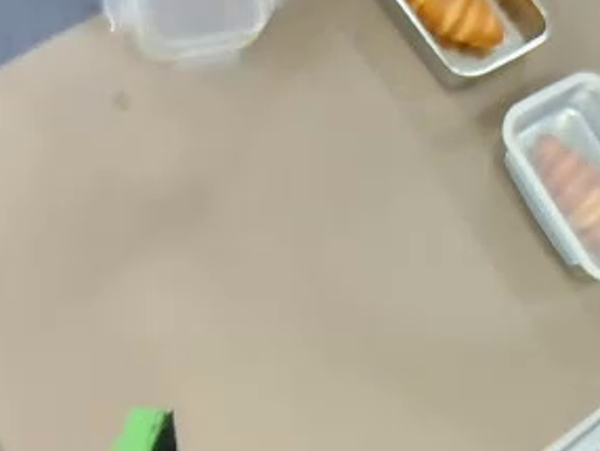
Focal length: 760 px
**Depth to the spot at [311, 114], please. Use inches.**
28.9 inches

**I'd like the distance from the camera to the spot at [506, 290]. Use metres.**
0.696 metres

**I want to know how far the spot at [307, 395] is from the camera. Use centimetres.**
66.5 centimetres

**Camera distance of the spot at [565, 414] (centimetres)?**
66.6 centimetres

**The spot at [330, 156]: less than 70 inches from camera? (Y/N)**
Y

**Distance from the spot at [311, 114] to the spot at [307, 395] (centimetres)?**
26.7 centimetres

